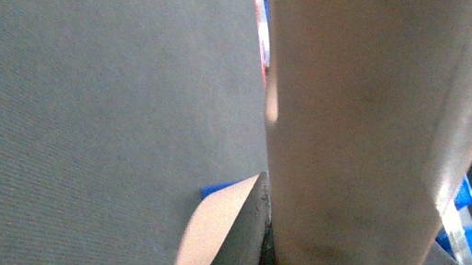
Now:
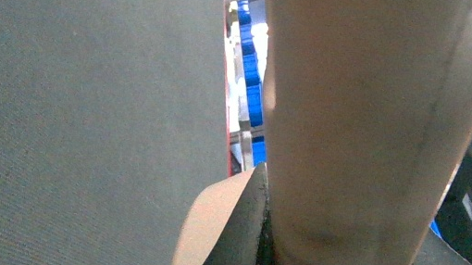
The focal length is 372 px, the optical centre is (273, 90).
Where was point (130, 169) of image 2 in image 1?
[196, 143]
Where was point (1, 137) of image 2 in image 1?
[109, 137]
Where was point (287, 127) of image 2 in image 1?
on the gripper
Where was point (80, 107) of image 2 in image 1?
[155, 98]
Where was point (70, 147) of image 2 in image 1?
[154, 135]
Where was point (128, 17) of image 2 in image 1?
[176, 2]
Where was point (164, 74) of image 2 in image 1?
[209, 49]
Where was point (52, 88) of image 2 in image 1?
[134, 87]
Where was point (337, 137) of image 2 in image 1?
on the gripper
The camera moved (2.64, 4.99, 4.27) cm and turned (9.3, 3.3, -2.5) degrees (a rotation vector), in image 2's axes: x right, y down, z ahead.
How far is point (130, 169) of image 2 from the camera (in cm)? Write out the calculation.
Match in image 1: (196, 143)
Lens distortion: small
Corrected for the turn = (196, 143) rotated by (-9.3, -3.3, 2.5) degrees = (166, 204)
Disparity in x = 166 - 130 = 36 px
Pixels from centre = 166 - 273 = -107 px
Depth = (focal length * move right - pixels from centre * move ahead) / disparity = (372 * 2.64 - (-107) * 4.27) / 36 = (982.08 - (-456.89)) / 36 = 1438.97 / 36 = 40.0 cm
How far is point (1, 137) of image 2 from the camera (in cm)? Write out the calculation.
Match in image 1: (109, 137)
Lens distortion: too large to triangulate
Depth ~ 24.7 cm
